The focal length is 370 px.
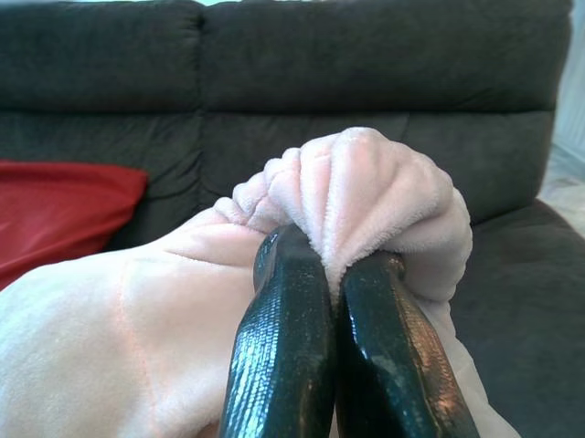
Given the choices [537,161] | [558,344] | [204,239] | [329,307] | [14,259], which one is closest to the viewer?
[329,307]

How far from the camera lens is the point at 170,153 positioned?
0.799m

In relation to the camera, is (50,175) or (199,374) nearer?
(199,374)

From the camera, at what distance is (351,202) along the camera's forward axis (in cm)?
8.0

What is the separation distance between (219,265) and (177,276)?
0.013 m

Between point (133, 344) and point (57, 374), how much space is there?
1.8cm

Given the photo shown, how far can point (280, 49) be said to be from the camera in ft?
2.272

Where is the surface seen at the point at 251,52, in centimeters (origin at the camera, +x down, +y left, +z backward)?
(-31.2, 8.3, -70.9)

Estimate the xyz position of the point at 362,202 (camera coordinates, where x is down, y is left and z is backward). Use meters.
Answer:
(-0.003, -0.015, -0.081)

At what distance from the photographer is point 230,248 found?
0.118 meters

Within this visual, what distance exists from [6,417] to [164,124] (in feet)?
2.592

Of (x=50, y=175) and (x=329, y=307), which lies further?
(x=50, y=175)

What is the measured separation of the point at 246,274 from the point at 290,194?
3.6 cm

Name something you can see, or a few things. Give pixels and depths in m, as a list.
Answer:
- pink pillow (366, 196): 0.082 m

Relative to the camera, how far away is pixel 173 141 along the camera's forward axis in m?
0.799

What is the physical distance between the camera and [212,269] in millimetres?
116

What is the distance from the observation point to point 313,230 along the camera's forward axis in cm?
7.9

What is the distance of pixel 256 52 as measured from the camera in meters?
0.706
